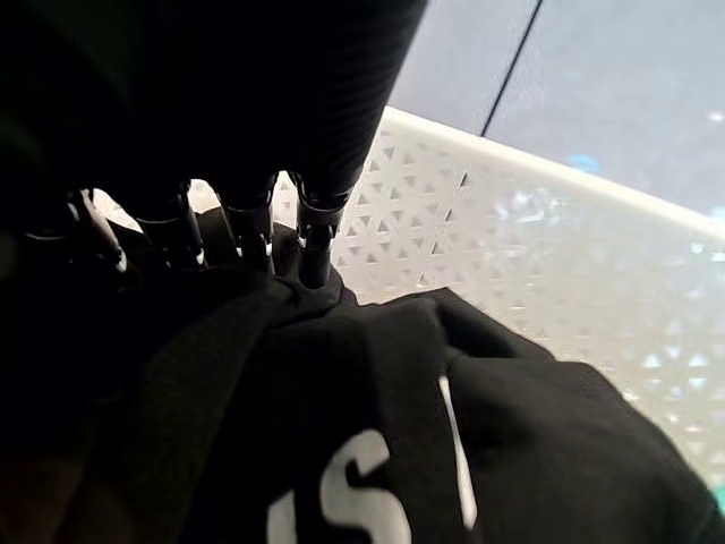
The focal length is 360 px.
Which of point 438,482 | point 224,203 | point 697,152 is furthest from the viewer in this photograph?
point 697,152

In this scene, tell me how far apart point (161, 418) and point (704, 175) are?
0.539 metres

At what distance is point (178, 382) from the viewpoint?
0.065 meters

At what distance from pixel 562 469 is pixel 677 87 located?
0.500 m

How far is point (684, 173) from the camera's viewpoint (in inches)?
15.24

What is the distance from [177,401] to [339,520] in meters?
0.033

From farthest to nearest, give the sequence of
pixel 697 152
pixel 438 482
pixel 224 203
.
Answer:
pixel 697 152 > pixel 224 203 > pixel 438 482

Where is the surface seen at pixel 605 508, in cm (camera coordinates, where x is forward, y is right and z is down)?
(6.1, 4.4, 3.7)

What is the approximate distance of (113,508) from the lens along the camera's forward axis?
0.171ft

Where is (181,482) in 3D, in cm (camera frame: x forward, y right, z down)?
(5.5, -2.5, 2.9)

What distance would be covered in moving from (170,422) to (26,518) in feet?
0.070

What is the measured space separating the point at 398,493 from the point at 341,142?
6.4 cm

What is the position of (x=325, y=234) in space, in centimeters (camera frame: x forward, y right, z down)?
(11.4, -0.6, -1.8)

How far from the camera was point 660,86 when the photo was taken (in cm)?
37.8

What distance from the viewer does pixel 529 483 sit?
0.063 metres

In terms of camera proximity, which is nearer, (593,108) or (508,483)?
(508,483)

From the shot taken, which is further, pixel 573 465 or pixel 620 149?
pixel 620 149

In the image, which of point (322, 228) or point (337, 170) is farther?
point (322, 228)

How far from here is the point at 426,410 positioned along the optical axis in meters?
0.069

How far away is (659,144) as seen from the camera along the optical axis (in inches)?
15.53

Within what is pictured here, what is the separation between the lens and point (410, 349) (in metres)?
0.078

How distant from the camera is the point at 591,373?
3.45 inches

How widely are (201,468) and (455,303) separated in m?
0.082
